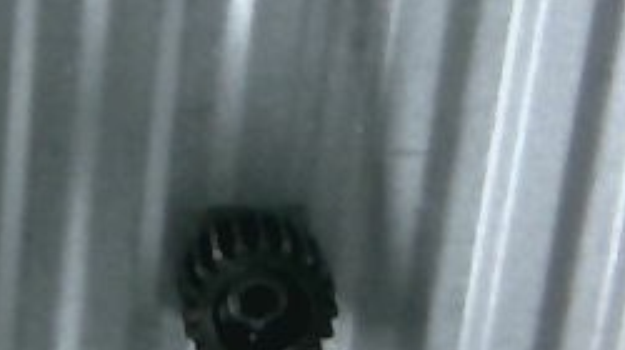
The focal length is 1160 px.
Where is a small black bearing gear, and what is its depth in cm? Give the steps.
Location: (253, 276)
Edge pixels: (181, 295), (333, 295)
Apparent size = 333 - 181 = 152 px
Physical size ≈ 2.1 cm
Depth = focal length · physical size / apparent size = 1160 · 2.1 / 152 = 16.0 cm
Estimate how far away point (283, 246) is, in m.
0.160
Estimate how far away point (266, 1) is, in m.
0.160
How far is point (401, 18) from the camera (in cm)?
16.1
